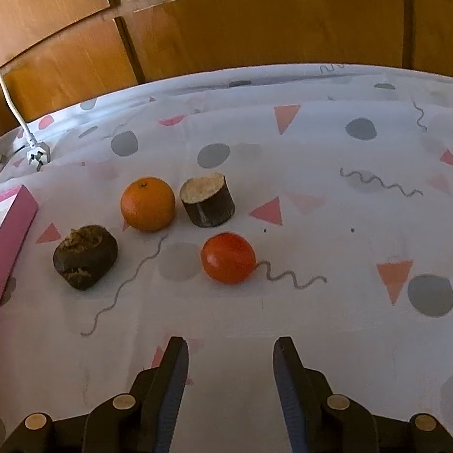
Prompt: Which has fewer pixel columns between it and the image's right edge: the dark brown fruit at (83, 257) or the cut stub at (207, 203)?
Response: the cut stub

Prompt: A vertical partition drawn in the image halfway between the dark brown fruit at (83, 257) and the tomato at (226, 255) splits the picture in two. Which part holds the tomato at (226, 255): left or right?
Response: right

